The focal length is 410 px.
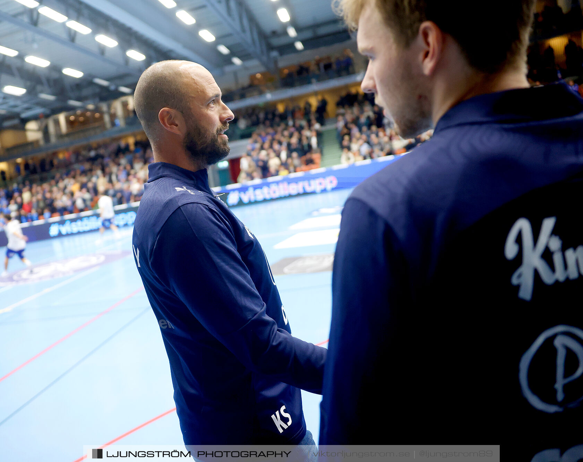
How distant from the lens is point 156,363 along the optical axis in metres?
4.21

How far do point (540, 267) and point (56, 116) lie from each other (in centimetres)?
3591

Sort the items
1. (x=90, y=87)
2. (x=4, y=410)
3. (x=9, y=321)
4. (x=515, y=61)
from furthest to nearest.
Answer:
(x=90, y=87) > (x=9, y=321) > (x=4, y=410) > (x=515, y=61)

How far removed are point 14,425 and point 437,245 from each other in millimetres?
4289

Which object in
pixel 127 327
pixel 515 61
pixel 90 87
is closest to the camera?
pixel 515 61

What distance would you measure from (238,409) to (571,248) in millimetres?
1121

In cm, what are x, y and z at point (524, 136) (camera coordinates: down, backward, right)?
(-15, -65, 37)

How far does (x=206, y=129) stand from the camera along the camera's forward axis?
1.65 meters

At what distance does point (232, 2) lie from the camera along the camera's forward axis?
58.4 ft

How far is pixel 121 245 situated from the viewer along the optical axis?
42.2 feet

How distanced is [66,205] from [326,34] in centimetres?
1873

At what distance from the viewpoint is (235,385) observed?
1383 millimetres

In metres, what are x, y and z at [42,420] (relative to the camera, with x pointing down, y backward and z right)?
(1.65, -3.55, -2.16)

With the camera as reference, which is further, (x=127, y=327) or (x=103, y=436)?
(x=127, y=327)

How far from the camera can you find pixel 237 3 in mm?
18406

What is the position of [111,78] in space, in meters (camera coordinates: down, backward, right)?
(-9.75, -26.11, -11.52)

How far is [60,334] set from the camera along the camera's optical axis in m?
5.68

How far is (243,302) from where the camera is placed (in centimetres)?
123

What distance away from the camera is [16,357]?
517 cm

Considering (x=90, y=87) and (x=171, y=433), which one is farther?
(x=90, y=87)

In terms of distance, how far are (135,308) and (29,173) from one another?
93.8 feet

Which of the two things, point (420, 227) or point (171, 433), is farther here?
point (171, 433)

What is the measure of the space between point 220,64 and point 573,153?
27.8 metres
